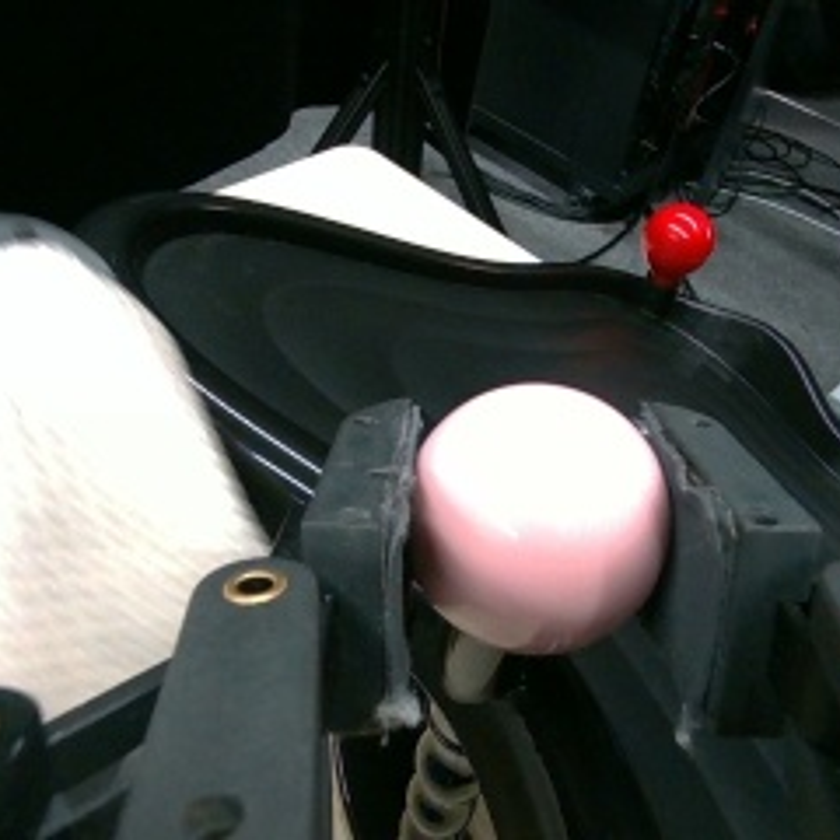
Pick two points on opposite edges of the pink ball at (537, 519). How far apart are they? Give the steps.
Real span: about 3.2 cm
Endpoints: (500, 390), (575, 649)
Span in pixels = sqrt((575 - 500)^2 + (649 - 390)^2) = 270 px
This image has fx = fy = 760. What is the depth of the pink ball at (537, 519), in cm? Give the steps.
Distance = focal length * real span / span in pixels = 760 * 3.2 / 270 = 9.0 cm
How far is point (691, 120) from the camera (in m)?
1.75
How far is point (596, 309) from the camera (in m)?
0.32
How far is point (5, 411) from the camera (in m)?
0.10
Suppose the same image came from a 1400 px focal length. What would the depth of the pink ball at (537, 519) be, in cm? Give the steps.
Distance = focal length * real span / span in pixels = 1400 * 3.2 / 270 = 16.6 cm
